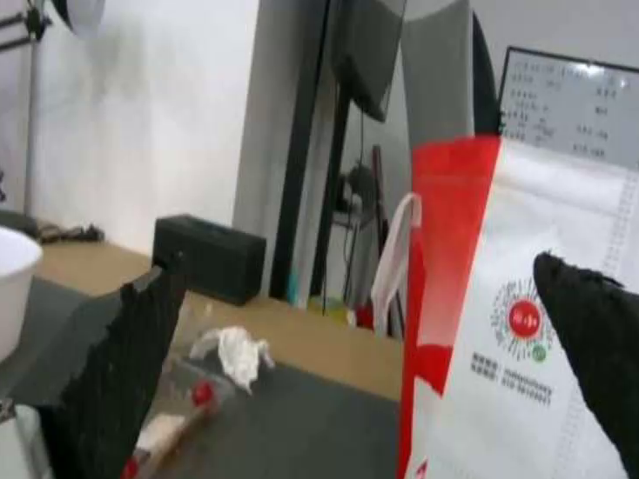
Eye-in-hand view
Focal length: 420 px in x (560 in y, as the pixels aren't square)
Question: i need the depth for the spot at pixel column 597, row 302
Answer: 3.7 in

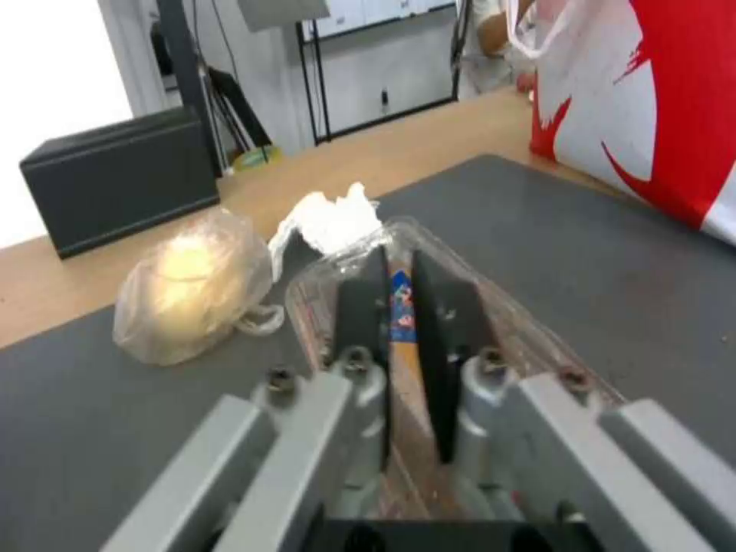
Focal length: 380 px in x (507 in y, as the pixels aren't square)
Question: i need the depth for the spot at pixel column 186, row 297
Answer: 10.5 in

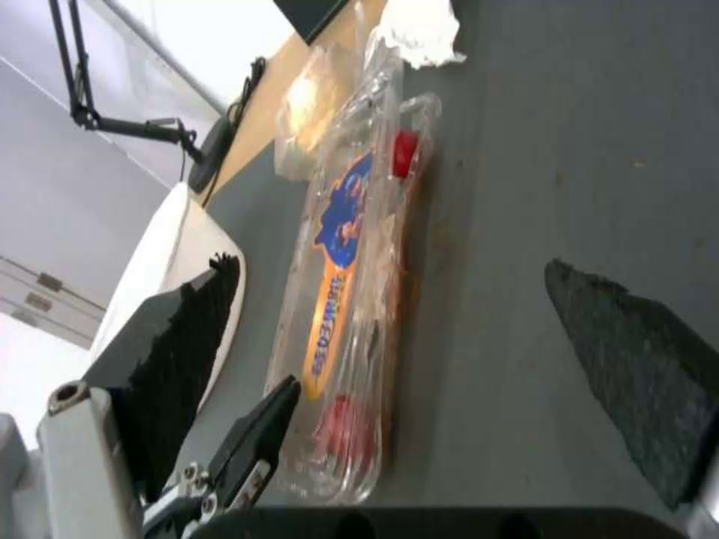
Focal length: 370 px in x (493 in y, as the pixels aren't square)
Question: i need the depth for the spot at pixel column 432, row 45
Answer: 11.7 in

